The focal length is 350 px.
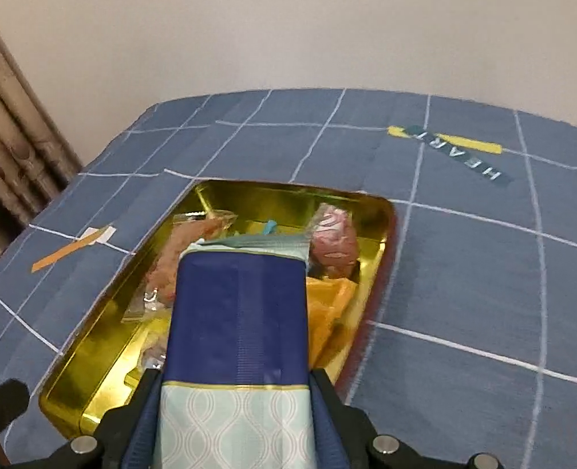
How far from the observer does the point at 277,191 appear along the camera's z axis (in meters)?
0.282

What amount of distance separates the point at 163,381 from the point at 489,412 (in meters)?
0.186

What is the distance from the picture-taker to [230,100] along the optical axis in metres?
0.561

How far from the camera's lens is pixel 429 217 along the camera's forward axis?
28.7cm

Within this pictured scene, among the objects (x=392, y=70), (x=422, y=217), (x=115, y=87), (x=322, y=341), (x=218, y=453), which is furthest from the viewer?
(x=115, y=87)

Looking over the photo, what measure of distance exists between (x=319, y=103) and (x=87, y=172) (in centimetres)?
39.0

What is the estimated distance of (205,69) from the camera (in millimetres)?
569

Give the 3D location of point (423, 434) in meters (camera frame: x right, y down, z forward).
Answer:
(0.083, 0.110, 0.169)

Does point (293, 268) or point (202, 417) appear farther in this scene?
point (293, 268)

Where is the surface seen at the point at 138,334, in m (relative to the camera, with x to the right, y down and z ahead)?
(-0.119, 0.079, 0.255)

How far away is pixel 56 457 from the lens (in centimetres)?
5.5

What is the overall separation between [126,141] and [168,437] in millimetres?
587

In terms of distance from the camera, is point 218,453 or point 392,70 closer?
point 218,453

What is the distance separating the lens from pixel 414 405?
0.599 feet

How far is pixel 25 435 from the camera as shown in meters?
0.202

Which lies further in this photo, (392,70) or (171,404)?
(392,70)

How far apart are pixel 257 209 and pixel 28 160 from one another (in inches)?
36.28

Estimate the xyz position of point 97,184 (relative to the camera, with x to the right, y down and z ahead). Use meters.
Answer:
(-0.286, -0.084, 0.476)

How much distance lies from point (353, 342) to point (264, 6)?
1.578 feet

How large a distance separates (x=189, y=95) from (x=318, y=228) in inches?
20.56

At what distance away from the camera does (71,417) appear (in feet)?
0.634

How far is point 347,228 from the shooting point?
0.235 m

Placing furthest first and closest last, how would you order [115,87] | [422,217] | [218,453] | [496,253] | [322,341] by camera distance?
1. [115,87]
2. [422,217]
3. [496,253]
4. [322,341]
5. [218,453]
